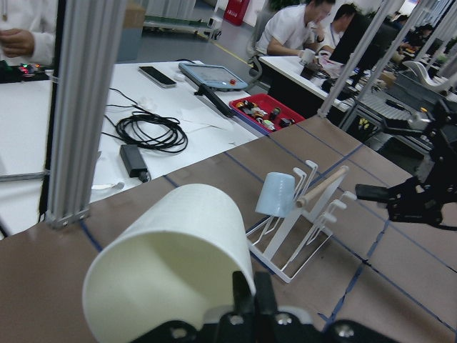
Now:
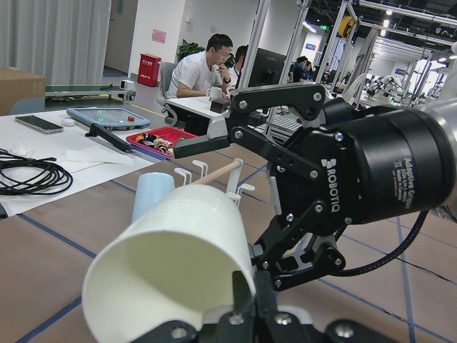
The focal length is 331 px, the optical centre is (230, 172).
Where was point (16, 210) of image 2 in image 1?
[151, 164]
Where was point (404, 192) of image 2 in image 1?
moved
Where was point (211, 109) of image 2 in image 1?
[302, 74]
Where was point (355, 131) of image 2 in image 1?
moved
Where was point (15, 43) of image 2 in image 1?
out of view
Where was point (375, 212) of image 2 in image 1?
moved
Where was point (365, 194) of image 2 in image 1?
moved
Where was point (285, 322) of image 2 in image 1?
on the gripper
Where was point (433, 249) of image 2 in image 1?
out of view
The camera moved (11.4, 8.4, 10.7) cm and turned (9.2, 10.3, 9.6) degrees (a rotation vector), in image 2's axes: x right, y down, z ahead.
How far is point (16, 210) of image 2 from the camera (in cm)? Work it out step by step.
Match in image 1: (151, 164)
Lens distortion: small
Corrected for the turn = (151, 164) rotated by (-9.2, -10.3, -9.6) degrees = (88, 238)
Disparity in x = 88 - 16 = 72 px
Pixels from centre = 88 - 230 = -142 px
Depth = (focal length · move right - pixels from centre · move ahead) / disparity = (331 · 11.4 - (-142) · 10.7) / 72 = (3773.4 - (-1519.4)) / 72 = 5292.8 / 72 = 73.5 cm
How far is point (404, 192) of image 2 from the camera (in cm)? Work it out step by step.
Match in image 1: it moved, so can't triangulate
Estimated depth ≈ 21.5 cm
